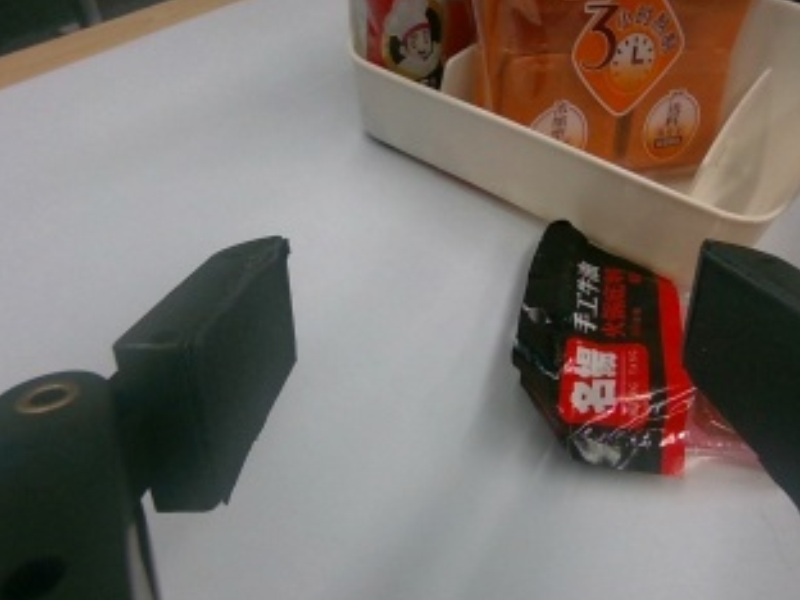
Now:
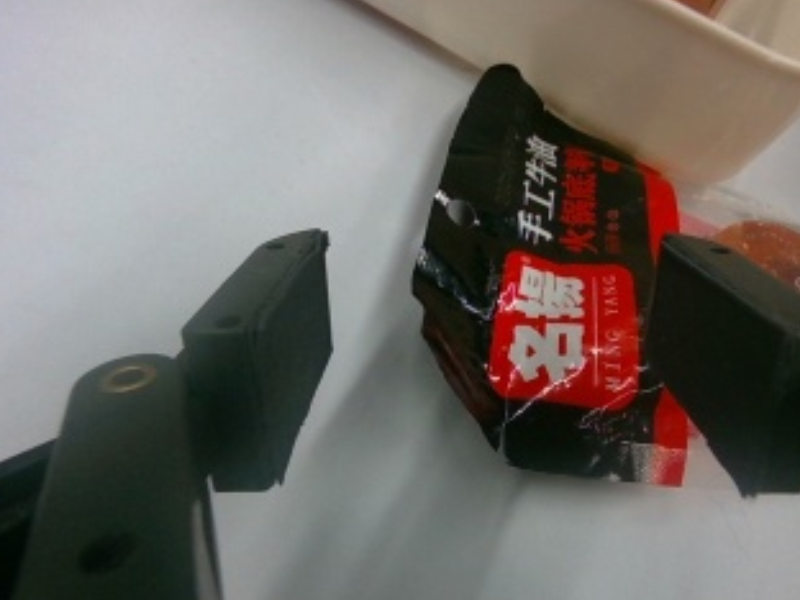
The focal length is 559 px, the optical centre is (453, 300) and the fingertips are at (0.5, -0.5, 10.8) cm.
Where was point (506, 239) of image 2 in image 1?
[566, 331]
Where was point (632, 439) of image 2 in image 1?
[648, 445]
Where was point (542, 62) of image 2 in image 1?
[584, 215]
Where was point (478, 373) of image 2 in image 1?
[553, 410]
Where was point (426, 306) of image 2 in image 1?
[522, 370]
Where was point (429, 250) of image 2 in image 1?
[519, 339]
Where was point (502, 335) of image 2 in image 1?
[566, 388]
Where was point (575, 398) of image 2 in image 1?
[611, 422]
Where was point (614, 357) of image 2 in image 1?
[633, 398]
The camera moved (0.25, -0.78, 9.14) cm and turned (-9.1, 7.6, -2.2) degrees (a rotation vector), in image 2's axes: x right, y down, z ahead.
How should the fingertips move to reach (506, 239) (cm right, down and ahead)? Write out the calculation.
In image 1: (566, 331)
Lens distortion: small
Without the rotation = (566, 331) rotated by (9.1, -7.6, 2.2) degrees = (491, 245)
Parallax in x = 491 - 506 = -15 px
Pixels from centre = 491 - 453 = 38 px
Depth = (focal length × move right - pixels from centre × move ahead) / parallax = (559 × 0.25 - 38 × 9.14) / (-15) = (139.75 - 347.32) / (-15) = -207.57 / (-15) = 13.8 cm
Right of the camera = (x - centre x) × depth / focal length = (506 - 453) × 13.8 / 559 = 1.3 cm
Down from the camera = (y - centre y) × depth / focal length = (239 - 300) × 13.8 / 559 = -1.5 cm
From the fingertips = (right, down, depth) - fingertips = (1.3, -1.5, 13.8) - (0.5, -0.5, 10.8) = (0.8, -1.0, 3.0) cm
Is that point where the fingertips would close? no
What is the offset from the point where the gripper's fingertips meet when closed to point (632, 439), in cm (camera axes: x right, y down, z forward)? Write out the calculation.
In image 1: (648, 445)
Lens distortion: small
Without the rotation = (648, 445) rotated by (9.1, -7.6, 2.2) degrees = (560, 355)
Parallax in y = 355 - 439 = -84 px
Pixels from centre = 355 - 300 = 55 px
Depth = (focal length × move down - pixels from centre × move ahead) / parallax = (559 × (-0.78) - 55 × 9.14) / (-84) = (-436.02 - 502.7) / (-84) = -938.72 / (-84) = 11.2 cm
Right of the camera = (x - centre x) × depth / focal length = (632 - 453) × 11.2 / 559 = 3.6 cm
Down from the camera = (y - centre y) × depth / focal length = (439 - 300) × 11.2 / 559 = 2.8 cm
From the fingertips = (right, down, depth) - fingertips = (3.6, 2.8, 11.2) - (0.5, -0.5, 10.8) = (3.1, 3.3, 0.4) cm
Is that point where the fingertips would close? no
